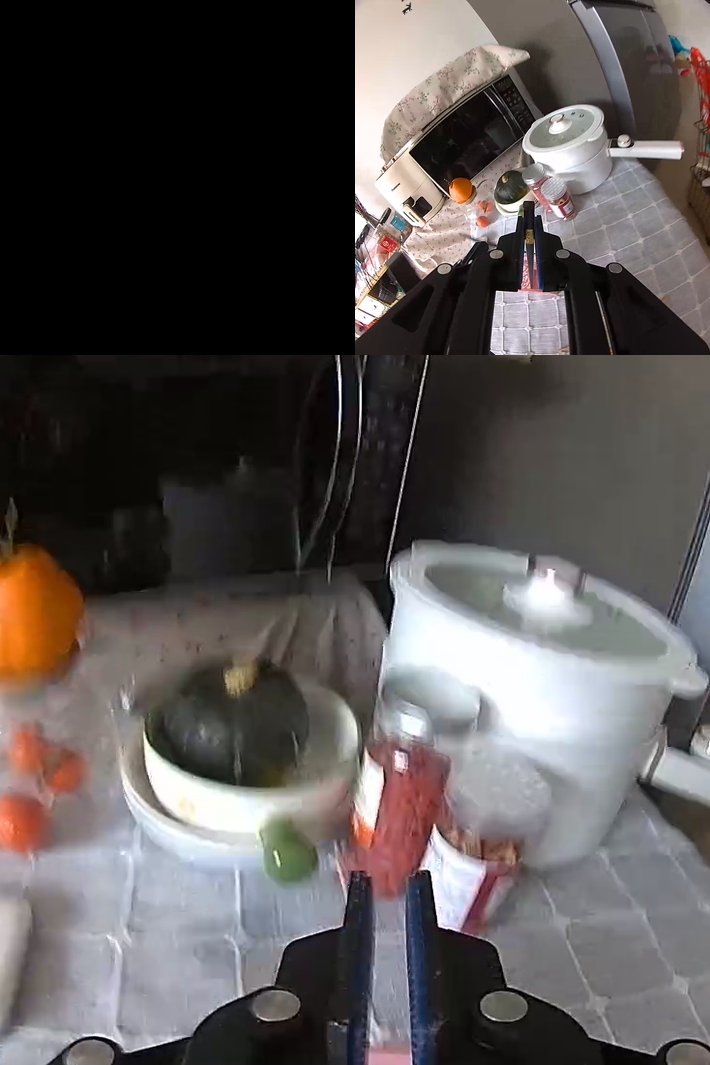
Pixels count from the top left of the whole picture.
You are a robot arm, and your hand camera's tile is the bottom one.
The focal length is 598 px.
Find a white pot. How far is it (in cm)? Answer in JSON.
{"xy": [541, 694], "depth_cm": 34.8}
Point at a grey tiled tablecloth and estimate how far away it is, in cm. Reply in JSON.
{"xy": [637, 984], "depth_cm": 36.0}
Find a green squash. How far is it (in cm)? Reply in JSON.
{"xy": [236, 732], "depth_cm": 36.8}
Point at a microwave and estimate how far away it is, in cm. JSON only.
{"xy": [144, 442], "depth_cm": 37.9}
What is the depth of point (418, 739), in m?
0.328
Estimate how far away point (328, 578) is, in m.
0.572
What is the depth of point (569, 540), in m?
0.637
